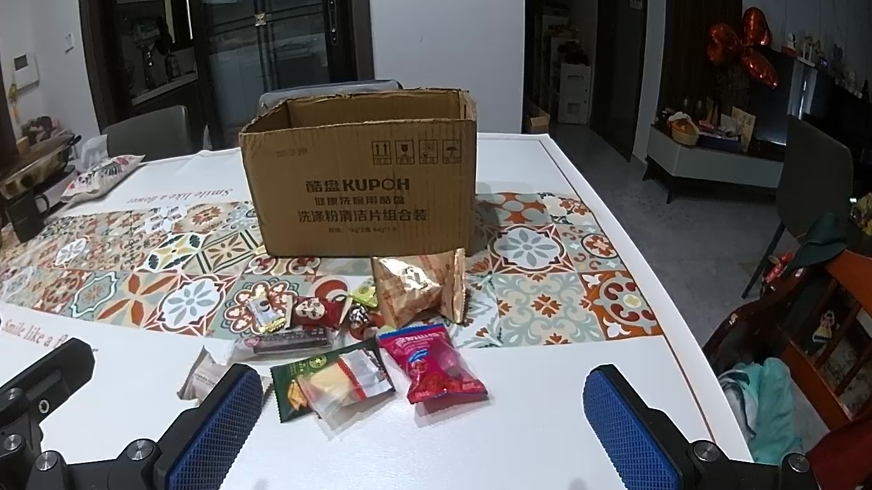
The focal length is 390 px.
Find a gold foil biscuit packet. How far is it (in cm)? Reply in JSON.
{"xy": [412, 284], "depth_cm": 32.7}
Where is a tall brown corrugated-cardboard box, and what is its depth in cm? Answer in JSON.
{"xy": [348, 176], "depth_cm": 36.4}
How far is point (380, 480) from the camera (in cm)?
21.8
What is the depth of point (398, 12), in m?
1.284
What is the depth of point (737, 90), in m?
1.814
